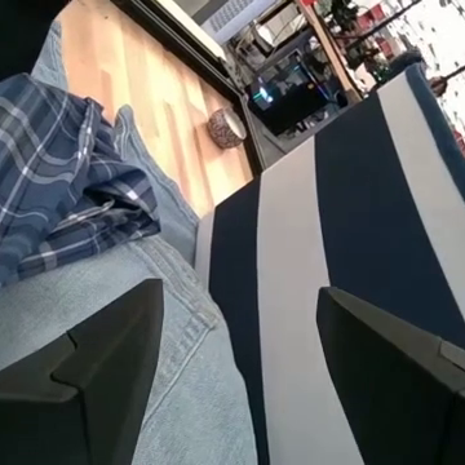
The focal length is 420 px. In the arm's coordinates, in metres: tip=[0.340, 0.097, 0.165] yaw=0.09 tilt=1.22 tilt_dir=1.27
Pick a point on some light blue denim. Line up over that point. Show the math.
Light blue denim: at (65, 300)
Going straight down, the gripper lands at: (60, 386)
Error right in the image ≈ 0.001 m
Error up in the image ≈ 0.044 m
Image right, in the arm's axes = (cos(yaw), sin(yaw)) = (cos(0.09), sin(0.09)) = (0.996, 0.090)
Image up, in the arm's axes = (-sin(yaw), cos(yaw)) = (-0.090, 0.996)
Move = error right · image right + error up · image up = 0.001 · (0.996, 0.090) + 0.044 · (-0.090, 0.996) = (-0.003, 0.044) m
Target = tip + move = (0.340, 0.097) + (-0.003, 0.044) = (0.337, 0.141) m
Distance to move = √((-0.003)² + 0.044²) = 0.044 m
Lined up before moving (within 0.02 m)? 0.044 ≥ 0.02, so no
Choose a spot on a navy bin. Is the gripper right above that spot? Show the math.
Navy bin: at (373, 221)
Going straight down, the gripper lands at: (60, 386)
Error right in the image ≈ 0.142 m
Error up in the image ≈ 0.121 m
Image right, in the arm's axes = (cos(yaw), sin(yaw)) = (cos(0.09), sin(0.09)) = (0.996, 0.090)
Image up, in the arm's axes = (-sin(yaw), cos(yaw)) = (-0.090, 0.996)
Move = error right · image right + error up · image up = 0.142 · (0.996, 0.090) + 0.121 · (-0.090, 0.996) = (0.131, 0.133) m
Target = tip + move = (0.340, 0.097) + (0.131, 0.133) = (0.471, 0.230) m
Distance to move = √(0.131² + 0.133²) = 0.187 m
Lined up (within 0.02 m)? 0.187 ≥ 0.02, so no
